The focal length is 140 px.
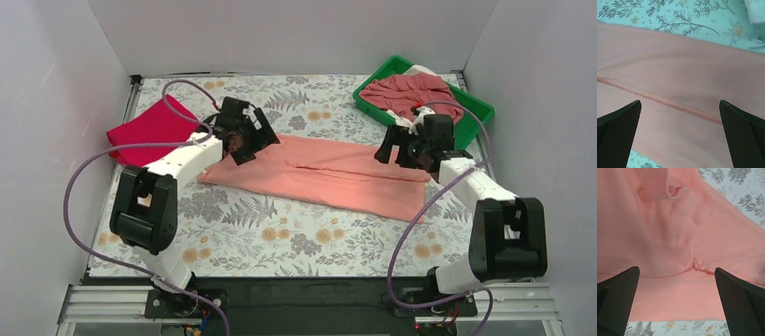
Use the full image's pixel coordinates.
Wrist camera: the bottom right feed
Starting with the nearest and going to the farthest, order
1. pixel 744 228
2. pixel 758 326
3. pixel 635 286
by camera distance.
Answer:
pixel 758 326 < pixel 635 286 < pixel 744 228

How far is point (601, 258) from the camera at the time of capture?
153mm

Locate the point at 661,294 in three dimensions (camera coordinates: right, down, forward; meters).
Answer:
(-0.031, 0.067, 0.215)

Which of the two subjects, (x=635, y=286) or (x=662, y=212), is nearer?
(x=635, y=286)

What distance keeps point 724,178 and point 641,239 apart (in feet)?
0.480

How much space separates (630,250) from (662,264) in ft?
0.169

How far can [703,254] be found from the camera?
233mm

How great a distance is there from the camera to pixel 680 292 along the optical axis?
0.773ft

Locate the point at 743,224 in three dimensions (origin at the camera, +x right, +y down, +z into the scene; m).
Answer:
(0.115, -0.051, 0.254)

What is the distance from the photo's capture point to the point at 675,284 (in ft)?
0.731

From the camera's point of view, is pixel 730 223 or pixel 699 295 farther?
pixel 699 295

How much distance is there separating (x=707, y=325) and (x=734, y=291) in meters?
0.272

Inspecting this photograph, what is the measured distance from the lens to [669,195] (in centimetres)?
14.5

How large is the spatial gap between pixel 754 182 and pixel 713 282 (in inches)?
7.41

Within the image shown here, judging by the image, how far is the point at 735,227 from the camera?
0.812ft

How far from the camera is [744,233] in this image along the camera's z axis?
0.266 meters

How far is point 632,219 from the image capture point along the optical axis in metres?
0.155
